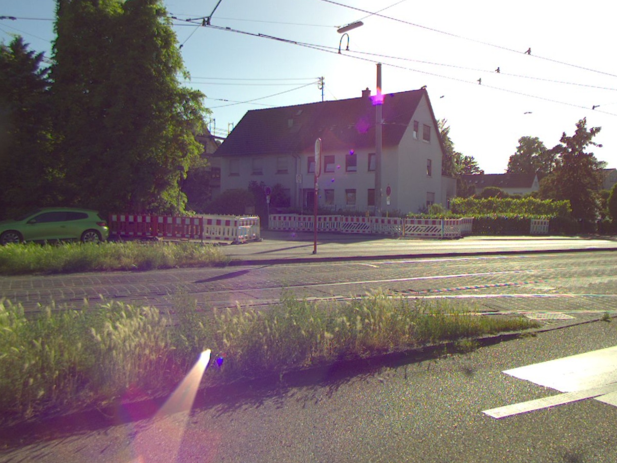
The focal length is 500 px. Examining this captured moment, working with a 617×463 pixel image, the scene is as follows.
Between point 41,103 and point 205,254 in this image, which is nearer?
point 205,254

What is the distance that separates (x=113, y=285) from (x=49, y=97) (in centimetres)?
1774

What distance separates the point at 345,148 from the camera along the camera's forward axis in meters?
41.0

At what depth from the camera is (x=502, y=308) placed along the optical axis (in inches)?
292

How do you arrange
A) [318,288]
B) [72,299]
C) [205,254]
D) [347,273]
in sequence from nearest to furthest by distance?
[72,299]
[318,288]
[347,273]
[205,254]

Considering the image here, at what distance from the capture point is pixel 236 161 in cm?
4798

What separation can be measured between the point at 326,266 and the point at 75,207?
1135 centimetres

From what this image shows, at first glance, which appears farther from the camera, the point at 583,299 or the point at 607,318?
the point at 583,299

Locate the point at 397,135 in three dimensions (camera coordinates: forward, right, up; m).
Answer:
(38.23, 6.86, 7.14)

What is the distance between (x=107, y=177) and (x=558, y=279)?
19.4m

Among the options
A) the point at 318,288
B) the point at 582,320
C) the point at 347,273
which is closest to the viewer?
the point at 582,320

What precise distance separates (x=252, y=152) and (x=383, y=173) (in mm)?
13852

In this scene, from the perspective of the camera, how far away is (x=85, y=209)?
1897cm

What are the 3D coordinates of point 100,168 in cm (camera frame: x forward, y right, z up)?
(2208, -922, 269)

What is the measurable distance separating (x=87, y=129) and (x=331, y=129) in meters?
23.3

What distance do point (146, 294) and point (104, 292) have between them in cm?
69

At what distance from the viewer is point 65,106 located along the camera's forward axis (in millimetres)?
23352

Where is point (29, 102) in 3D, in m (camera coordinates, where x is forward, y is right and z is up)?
(22.17, -12.46, 5.56)

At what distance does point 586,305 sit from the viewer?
7.87 metres

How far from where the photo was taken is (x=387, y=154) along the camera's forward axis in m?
38.8

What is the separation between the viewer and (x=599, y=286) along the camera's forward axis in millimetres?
9677

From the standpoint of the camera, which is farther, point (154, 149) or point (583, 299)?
point (154, 149)

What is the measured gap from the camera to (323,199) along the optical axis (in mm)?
42575
